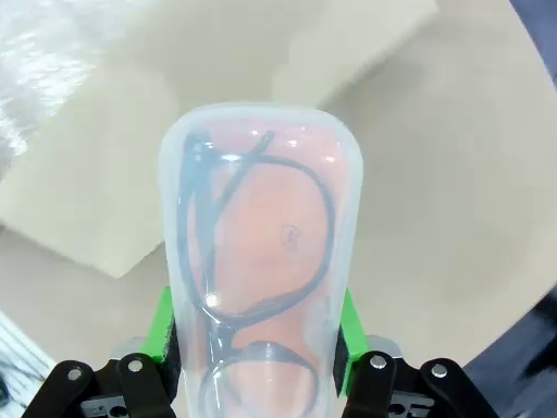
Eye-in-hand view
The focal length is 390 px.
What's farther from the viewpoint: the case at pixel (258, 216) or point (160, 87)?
Point (160, 87) is the more distant one.

